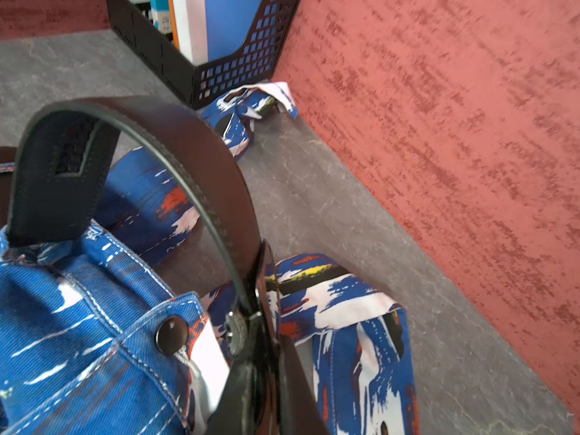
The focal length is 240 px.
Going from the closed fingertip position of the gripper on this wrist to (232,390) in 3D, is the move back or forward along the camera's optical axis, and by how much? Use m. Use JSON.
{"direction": "back", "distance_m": 0.029}

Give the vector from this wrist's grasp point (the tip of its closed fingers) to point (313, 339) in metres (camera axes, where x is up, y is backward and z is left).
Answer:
(-0.119, -0.274, -0.042)

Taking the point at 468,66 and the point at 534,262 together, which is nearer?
the point at 468,66

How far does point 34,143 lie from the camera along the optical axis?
9.1cm

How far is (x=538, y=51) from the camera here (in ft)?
1.099

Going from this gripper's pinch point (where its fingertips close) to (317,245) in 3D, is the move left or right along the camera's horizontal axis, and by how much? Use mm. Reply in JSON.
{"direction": "right", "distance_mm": 57}

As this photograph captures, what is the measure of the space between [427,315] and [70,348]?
0.525 meters

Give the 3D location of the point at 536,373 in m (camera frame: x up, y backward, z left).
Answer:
(-0.277, -0.520, -0.463)

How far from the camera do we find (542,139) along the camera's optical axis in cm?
37.0

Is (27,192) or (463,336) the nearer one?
(27,192)

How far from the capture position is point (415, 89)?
1.435ft

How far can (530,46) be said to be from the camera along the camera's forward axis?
1.105 ft

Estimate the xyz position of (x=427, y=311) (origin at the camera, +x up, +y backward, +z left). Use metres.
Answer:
(-0.162, -0.485, -0.252)

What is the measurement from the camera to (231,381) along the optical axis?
70 millimetres

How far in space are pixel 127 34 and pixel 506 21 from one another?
0.619 m

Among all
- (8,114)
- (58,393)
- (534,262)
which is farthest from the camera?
(534,262)

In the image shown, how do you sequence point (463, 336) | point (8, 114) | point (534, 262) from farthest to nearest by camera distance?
1. point (463, 336)
2. point (534, 262)
3. point (8, 114)

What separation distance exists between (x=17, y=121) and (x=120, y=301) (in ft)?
1.347

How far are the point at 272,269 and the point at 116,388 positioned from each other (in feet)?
0.299

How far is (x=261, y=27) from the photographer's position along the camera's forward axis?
1.489 ft

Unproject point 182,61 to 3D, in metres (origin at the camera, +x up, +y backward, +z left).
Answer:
(0.251, -0.400, 0.188)

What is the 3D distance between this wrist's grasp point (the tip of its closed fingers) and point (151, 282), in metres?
0.087

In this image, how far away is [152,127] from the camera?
0.072 m

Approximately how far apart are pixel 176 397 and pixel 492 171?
1.661 feet

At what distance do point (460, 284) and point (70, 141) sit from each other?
0.643m

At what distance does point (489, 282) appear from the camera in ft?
1.641

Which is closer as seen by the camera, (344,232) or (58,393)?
(58,393)
